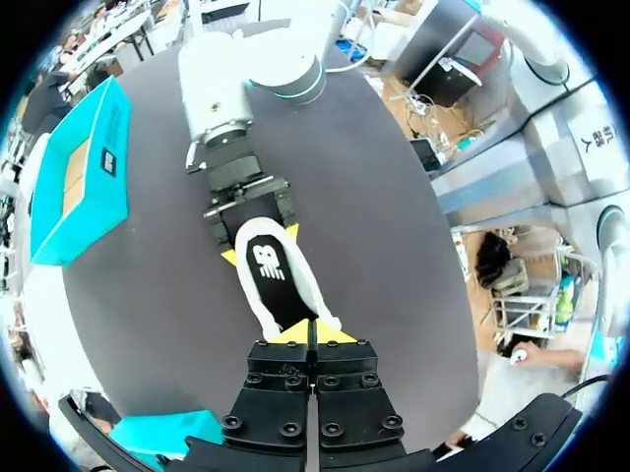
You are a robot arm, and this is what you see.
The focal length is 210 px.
* **the black insole @ (x=277, y=275) distance from lens (m):** 0.298
* **the spot at (x=313, y=290) range from camera (m):** 0.254
* **distance camera to the spot at (x=445, y=228) (m):** 0.415
